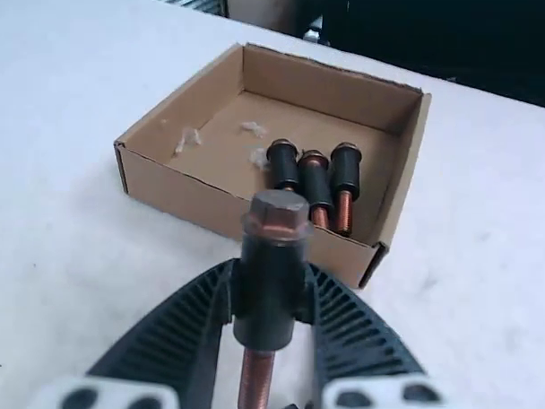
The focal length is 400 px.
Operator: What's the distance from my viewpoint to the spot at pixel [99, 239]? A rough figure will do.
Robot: about 9 inches
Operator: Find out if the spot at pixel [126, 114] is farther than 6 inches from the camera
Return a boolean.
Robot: true
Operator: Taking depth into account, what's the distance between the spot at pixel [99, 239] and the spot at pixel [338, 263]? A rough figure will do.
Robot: about 5 inches
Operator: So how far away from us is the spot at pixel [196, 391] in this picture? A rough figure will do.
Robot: about 3 inches
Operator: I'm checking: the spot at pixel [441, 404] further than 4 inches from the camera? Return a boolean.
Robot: false
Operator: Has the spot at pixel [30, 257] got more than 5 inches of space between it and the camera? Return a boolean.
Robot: true
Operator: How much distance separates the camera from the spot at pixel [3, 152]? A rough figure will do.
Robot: about 11 inches
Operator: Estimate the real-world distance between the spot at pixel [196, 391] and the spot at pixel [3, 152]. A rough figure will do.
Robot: about 11 inches
